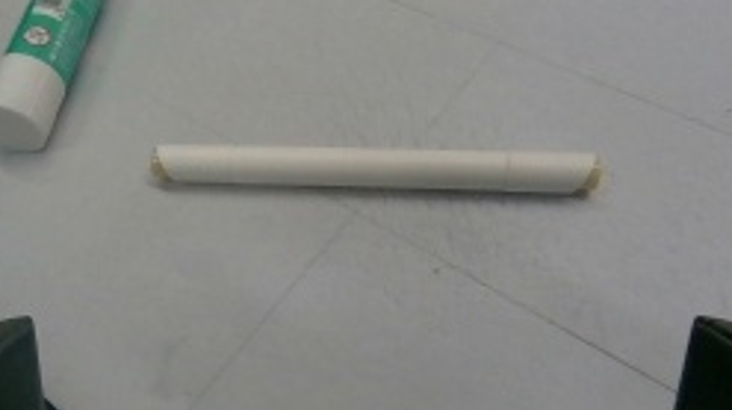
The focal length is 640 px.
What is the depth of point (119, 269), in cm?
21.7
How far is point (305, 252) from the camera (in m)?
0.210
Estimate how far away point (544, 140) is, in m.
0.217
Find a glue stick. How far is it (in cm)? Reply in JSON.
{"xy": [19, 110], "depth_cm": 22.6}
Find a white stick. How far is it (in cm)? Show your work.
Location: (520, 172)
Endpoints: (155, 161), (600, 174)
Apparent size = sqrt((600 - 155)**2 + (174 - 161)**2) = 445 px
Physical size ~ 14.5 cm
Depth = focal length * physical size / apparent size = 640 * 14.5 / 445 = 20.9 cm
